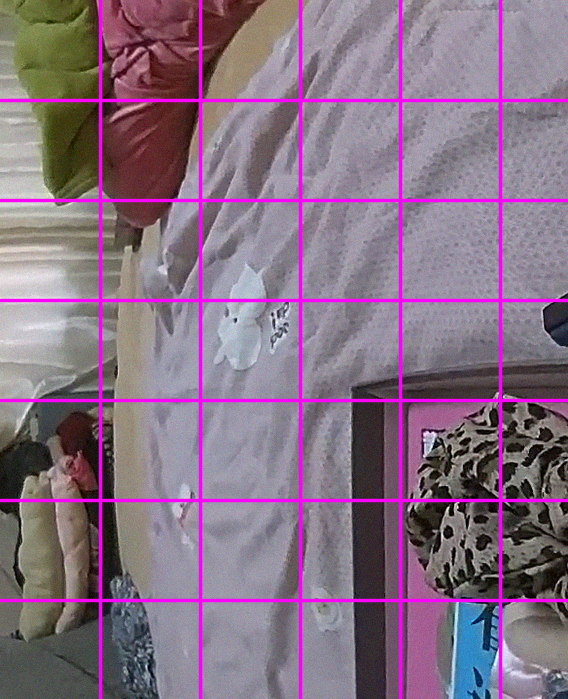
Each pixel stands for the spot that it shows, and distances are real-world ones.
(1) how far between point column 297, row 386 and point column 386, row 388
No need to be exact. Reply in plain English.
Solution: Just about 0.13 m.
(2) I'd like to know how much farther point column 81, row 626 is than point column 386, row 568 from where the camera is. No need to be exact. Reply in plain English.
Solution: Point column 81, row 626 is 1.37 m farther back.
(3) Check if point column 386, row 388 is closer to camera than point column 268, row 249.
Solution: yes
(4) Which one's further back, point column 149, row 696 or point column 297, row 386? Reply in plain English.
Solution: Point column 149, row 696, I'd say.
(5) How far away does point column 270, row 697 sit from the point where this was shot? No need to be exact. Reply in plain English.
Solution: The depth is 0.45 m.
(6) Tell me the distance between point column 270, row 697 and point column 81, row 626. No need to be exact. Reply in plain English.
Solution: That's roughly 1.48 m.
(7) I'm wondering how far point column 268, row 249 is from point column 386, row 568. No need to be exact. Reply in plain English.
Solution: Estimated: 0.29 m.
